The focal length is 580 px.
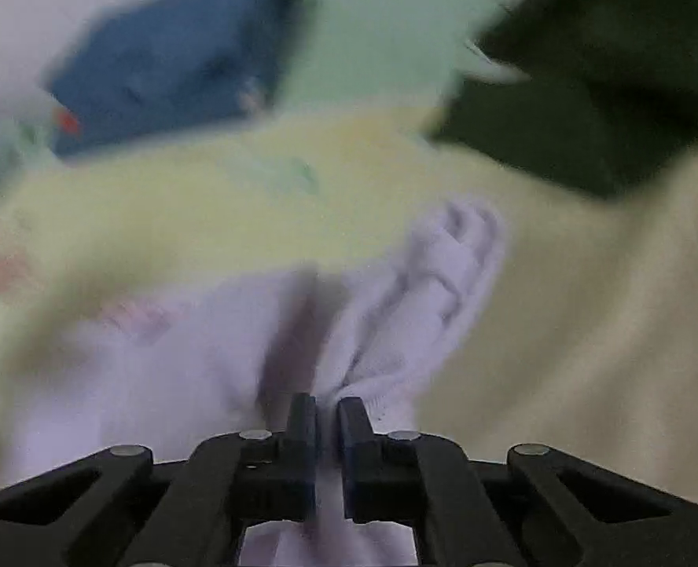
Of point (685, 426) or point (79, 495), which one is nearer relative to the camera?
point (79, 495)

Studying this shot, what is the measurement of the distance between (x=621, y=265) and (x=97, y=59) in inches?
18.91

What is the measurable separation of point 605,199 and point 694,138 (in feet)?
0.244

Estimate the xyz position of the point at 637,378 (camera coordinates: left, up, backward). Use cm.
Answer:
(-12.7, -4.2, -23.3)

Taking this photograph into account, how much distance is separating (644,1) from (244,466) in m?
0.310

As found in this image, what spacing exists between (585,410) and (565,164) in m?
0.141

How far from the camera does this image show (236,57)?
44.6cm

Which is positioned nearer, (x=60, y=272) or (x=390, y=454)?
(x=390, y=454)

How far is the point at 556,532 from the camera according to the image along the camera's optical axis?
0.069m

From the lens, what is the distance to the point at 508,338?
0.267m

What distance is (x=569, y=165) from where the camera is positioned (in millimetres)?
303

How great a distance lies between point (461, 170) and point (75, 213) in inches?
12.75

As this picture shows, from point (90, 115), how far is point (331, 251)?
0.965 feet

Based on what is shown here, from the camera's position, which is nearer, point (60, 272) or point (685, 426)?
point (685, 426)

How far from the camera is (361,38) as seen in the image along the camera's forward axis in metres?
0.473

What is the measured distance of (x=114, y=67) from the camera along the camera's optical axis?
478mm

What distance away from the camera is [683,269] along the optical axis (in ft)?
0.830

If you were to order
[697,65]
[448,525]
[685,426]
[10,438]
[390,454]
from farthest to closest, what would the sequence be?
[10,438]
[697,65]
[685,426]
[390,454]
[448,525]

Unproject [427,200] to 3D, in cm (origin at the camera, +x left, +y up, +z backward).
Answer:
(-4.6, 4.8, -33.7)

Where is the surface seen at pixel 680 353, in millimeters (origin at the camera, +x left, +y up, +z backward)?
(-148, -32, -231)

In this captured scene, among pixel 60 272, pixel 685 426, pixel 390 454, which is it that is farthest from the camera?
pixel 60 272

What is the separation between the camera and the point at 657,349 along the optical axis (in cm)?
23.7

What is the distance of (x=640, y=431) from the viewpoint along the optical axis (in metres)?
0.219
